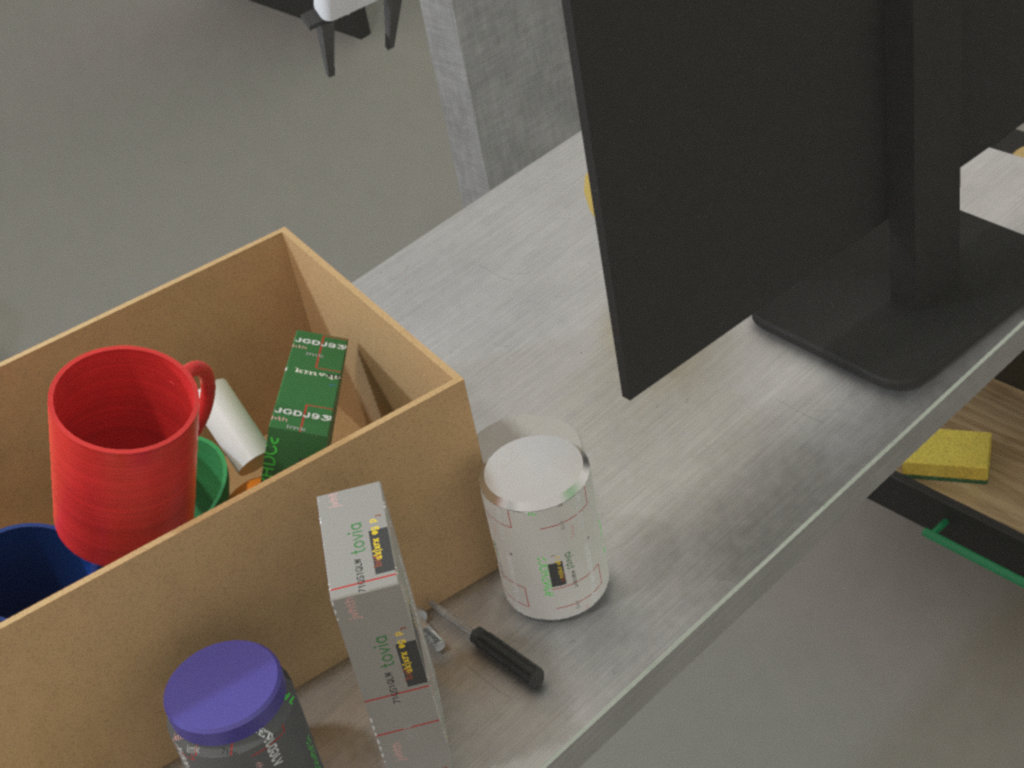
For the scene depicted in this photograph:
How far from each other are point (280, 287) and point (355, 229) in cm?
185.4

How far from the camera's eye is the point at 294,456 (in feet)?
3.465

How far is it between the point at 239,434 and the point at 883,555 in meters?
1.287

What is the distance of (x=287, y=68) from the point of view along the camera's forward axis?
367.6 cm

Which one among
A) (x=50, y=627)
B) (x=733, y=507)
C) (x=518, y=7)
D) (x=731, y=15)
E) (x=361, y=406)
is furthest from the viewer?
(x=518, y=7)

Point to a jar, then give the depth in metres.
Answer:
(237, 711), 0.948 metres

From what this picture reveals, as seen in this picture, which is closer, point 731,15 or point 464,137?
point 731,15

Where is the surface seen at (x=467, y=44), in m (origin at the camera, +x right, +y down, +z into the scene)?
(-0.060, -0.454, 2.171)

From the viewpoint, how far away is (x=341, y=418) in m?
1.317

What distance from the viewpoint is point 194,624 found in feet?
3.360

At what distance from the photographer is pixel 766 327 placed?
1.316 meters

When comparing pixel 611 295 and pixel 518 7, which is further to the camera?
pixel 518 7

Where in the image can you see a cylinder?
(236,431)

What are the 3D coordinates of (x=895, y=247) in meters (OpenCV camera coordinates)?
(0.301, -0.107, 1.273)

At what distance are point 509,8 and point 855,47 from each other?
111.5 centimetres

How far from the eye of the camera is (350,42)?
12.231 feet

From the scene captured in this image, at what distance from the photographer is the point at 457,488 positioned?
109.9cm

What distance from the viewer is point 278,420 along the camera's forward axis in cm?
105.6

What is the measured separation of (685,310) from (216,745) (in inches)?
17.31
